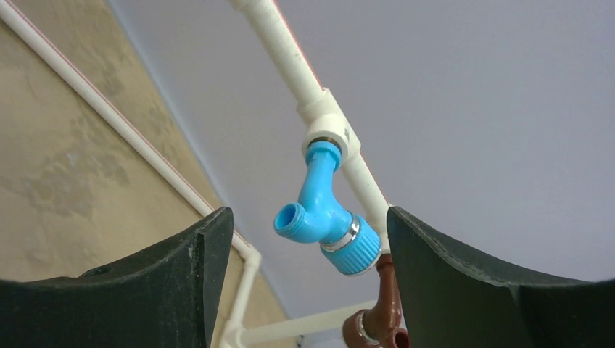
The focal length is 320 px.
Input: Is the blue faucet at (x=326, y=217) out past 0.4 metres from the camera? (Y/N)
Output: N.
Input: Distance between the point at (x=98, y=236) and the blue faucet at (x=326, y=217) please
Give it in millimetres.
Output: 404 millimetres.
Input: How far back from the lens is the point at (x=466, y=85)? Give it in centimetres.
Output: 53.0 centimetres.
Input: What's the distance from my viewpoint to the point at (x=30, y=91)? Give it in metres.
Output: 0.432 metres.
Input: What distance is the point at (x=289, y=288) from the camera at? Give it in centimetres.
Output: 77.9 centimetres.
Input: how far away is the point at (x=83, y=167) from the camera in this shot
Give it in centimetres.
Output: 45.6 centimetres.
